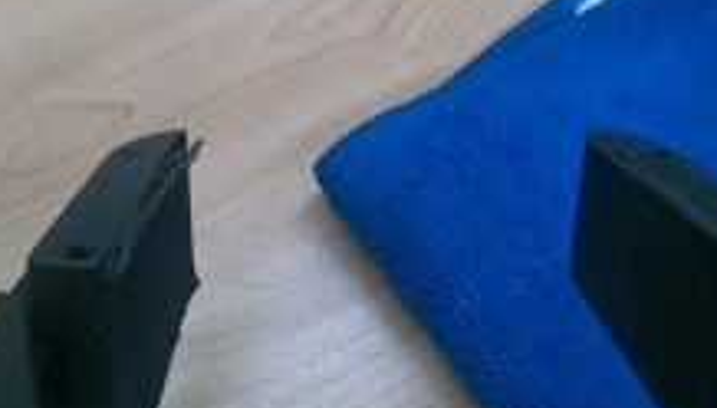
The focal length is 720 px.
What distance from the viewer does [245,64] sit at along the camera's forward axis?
16.9 centimetres

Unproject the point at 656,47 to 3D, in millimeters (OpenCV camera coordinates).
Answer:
(72, -38, 176)

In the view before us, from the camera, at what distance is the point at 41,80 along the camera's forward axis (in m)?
0.161

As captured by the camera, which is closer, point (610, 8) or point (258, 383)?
point (258, 383)

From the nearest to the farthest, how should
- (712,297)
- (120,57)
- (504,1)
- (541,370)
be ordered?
(712,297) < (541,370) < (120,57) < (504,1)

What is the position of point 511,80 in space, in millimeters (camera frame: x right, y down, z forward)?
(35, -28, 164)

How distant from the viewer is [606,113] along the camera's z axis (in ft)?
0.547

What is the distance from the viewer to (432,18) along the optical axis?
18.2 cm

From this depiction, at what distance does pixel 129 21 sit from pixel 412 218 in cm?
8.7

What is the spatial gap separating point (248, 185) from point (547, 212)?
0.063 metres

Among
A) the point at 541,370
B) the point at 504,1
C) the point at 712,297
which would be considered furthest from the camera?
the point at 504,1

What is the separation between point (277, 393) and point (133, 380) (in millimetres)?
65

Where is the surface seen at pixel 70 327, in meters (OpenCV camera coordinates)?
(-0.028, 0.012, 0.070)

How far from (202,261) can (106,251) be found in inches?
3.07

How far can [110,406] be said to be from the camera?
7.2 cm

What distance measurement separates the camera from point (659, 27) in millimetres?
178

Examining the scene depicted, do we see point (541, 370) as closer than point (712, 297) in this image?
No

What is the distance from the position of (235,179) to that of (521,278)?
0.208ft

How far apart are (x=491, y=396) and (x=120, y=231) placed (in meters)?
0.085

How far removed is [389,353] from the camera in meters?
0.145

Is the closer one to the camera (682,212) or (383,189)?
(682,212)

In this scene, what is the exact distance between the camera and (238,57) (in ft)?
0.557

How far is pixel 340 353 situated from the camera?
144 mm
